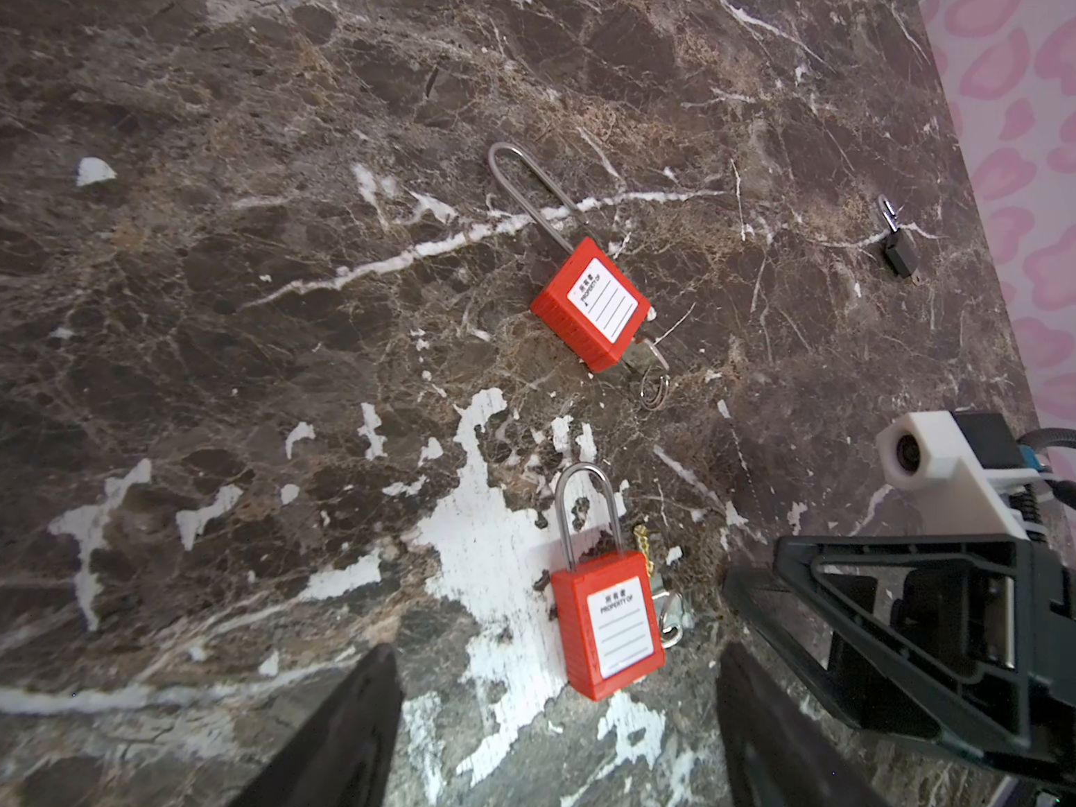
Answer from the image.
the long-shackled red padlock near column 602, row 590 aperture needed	4.1 cm
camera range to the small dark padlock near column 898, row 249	38.6 cm
